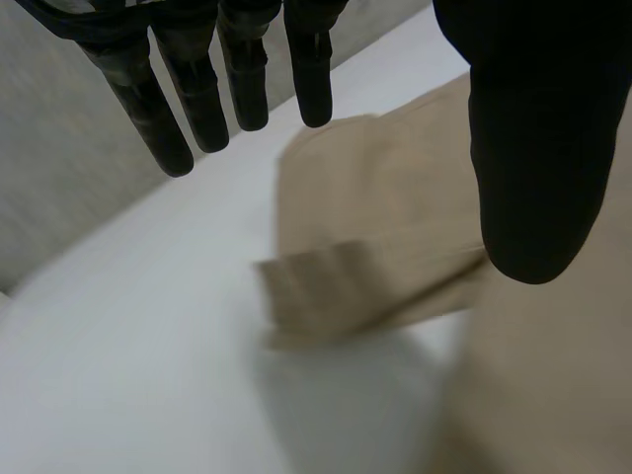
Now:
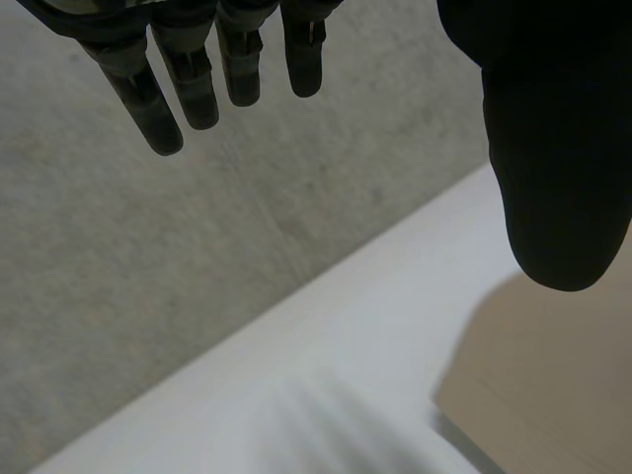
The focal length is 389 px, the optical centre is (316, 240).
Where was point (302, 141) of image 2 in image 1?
out of view
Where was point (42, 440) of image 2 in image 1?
[48, 242]
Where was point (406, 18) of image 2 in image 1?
out of view
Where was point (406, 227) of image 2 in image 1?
[392, 38]
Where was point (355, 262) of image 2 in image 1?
[339, 74]
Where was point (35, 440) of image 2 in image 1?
[41, 242]
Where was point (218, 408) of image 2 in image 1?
[215, 203]
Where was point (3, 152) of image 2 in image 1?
out of view
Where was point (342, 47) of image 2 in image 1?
out of view
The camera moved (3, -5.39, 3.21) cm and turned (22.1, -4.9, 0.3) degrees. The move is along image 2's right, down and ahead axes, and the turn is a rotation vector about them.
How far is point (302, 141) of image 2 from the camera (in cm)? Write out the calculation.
Same point in image 1: out of view, so can't triangulate
Depth by eye ≈ 69.7 cm
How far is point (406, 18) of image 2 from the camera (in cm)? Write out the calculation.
Same point in image 1: out of view, so can't triangulate
Depth by eye ≈ 76.1 cm
